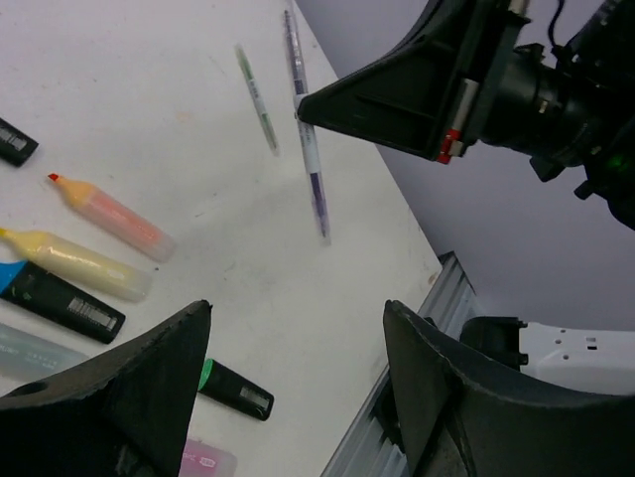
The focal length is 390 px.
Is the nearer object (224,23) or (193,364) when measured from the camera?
(193,364)

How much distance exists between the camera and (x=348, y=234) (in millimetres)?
534

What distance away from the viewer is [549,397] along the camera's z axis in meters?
0.061

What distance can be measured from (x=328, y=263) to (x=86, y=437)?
1.379 feet

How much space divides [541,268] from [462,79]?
0.562 m

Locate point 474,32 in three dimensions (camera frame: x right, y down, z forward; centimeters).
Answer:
(8.5, -11.8, 21.7)

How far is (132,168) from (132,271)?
0.099 m

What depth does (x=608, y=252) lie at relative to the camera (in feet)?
2.006

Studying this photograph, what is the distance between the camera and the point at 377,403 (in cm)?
45.4

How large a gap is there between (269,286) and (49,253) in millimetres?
197

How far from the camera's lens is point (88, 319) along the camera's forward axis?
0.864 ft

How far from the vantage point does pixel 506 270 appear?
71.0 centimetres

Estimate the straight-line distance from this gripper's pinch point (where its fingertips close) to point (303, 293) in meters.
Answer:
0.289

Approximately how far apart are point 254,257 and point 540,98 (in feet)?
0.930

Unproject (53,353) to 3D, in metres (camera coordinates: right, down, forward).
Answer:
(-0.172, 0.071, 0.244)

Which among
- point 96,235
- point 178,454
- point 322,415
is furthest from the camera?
point 322,415

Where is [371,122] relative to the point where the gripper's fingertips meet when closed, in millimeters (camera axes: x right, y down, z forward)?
(38, -99, 96)

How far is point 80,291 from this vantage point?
0.266 meters

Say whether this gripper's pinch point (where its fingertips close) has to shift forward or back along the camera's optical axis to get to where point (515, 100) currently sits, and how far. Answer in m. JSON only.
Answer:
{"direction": "forward", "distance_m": 0.090}

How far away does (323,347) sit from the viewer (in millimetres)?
431

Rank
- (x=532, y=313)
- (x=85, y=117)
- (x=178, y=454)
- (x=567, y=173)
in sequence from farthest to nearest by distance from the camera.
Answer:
(x=532, y=313)
(x=567, y=173)
(x=85, y=117)
(x=178, y=454)

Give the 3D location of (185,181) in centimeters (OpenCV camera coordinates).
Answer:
(-13.4, -5.8, 37.2)

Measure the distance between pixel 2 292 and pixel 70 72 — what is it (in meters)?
0.198

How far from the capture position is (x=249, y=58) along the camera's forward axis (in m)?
0.506

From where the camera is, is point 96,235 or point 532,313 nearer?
point 96,235

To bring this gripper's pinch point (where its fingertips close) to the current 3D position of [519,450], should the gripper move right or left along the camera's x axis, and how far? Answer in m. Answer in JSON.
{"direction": "right", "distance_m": 0.037}
